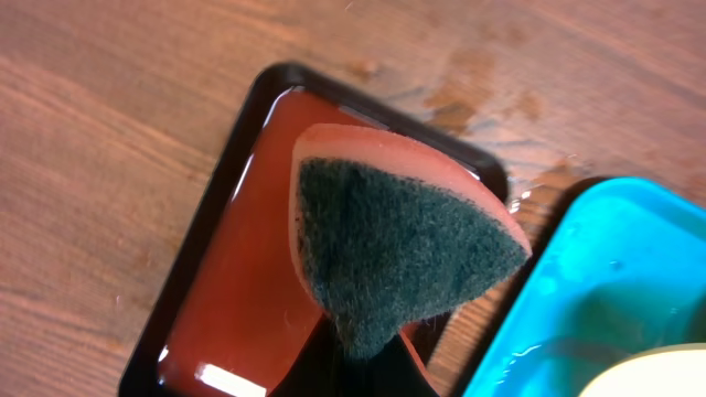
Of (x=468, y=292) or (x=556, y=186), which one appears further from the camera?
(x=556, y=186)

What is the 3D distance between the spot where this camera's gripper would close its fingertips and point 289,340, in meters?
0.21

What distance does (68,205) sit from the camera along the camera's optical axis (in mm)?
277

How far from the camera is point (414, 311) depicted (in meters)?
0.07

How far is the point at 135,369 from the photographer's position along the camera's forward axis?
9.75 inches

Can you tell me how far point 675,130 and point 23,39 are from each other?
51.2 centimetres

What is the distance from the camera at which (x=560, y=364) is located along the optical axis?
0.925ft

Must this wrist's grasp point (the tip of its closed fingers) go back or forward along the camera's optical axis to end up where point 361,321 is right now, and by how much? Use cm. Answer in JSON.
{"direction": "back", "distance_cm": 2.6}

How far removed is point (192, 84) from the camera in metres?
0.28

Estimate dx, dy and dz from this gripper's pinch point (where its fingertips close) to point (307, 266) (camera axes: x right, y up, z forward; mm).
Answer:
(-9, 20, -22)

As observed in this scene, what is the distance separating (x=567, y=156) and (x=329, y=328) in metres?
0.27

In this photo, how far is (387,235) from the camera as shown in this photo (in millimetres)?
69

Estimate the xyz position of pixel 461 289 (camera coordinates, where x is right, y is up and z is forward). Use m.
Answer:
(0.022, -0.019, 0.075)

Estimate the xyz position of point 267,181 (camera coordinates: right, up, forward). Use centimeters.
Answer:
(-6.7, 1.4, 27.4)

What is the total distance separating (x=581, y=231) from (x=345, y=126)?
0.20m

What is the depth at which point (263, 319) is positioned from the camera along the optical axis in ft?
0.92

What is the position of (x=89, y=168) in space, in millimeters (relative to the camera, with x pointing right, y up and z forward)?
(-206, 24, 276)

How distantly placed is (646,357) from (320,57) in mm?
333

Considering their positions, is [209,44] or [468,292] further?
[209,44]

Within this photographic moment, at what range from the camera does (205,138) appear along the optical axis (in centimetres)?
27.7

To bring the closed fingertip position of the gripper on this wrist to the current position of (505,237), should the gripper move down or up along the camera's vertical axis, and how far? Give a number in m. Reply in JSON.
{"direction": "up", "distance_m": 0.026}

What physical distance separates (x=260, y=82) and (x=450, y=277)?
207 mm

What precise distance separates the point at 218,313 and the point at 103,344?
0.319 feet

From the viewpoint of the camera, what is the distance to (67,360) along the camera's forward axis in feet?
0.92

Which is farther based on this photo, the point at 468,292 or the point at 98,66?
the point at 98,66
